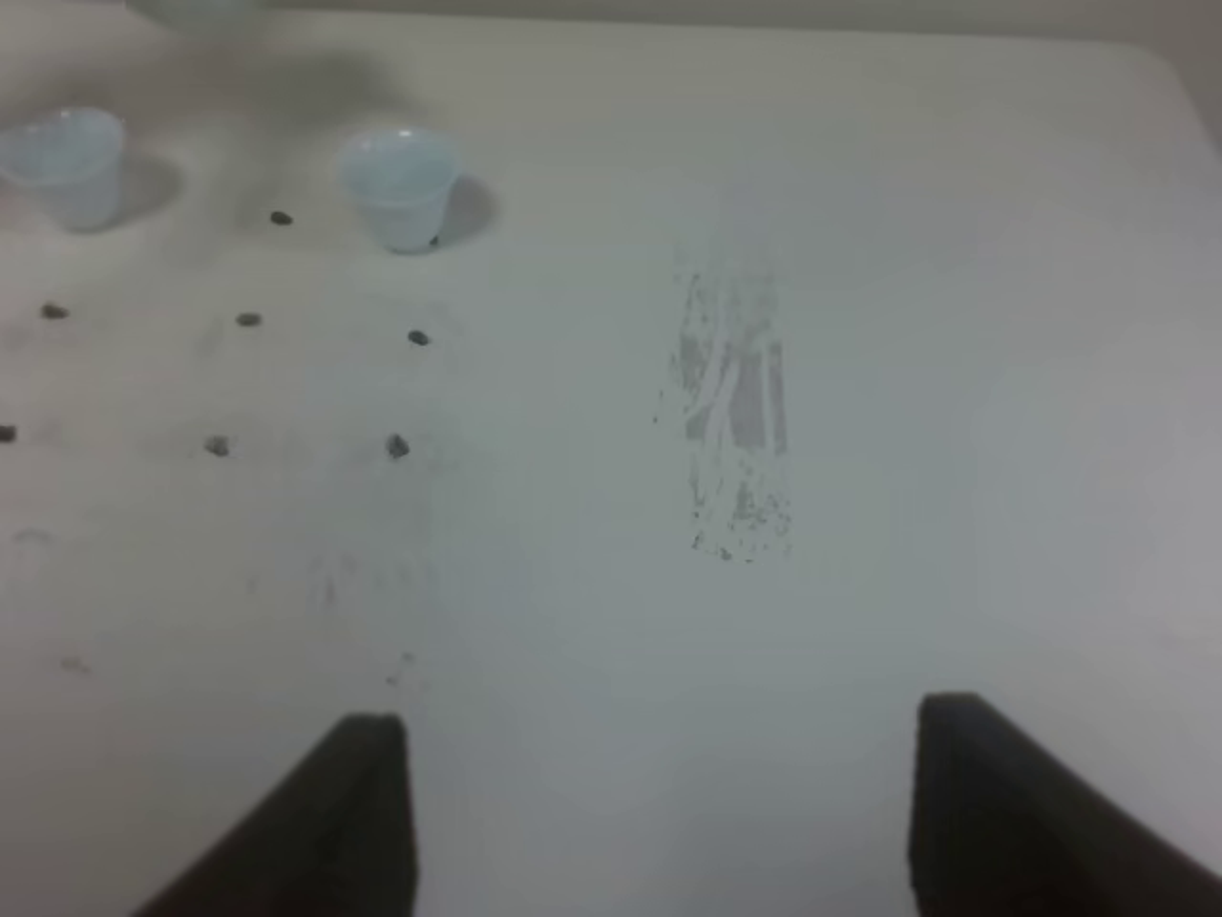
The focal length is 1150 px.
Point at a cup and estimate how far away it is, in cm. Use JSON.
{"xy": [401, 170], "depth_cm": 54.8}
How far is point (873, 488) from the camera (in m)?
0.468
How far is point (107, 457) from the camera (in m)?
0.469
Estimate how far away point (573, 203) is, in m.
0.583
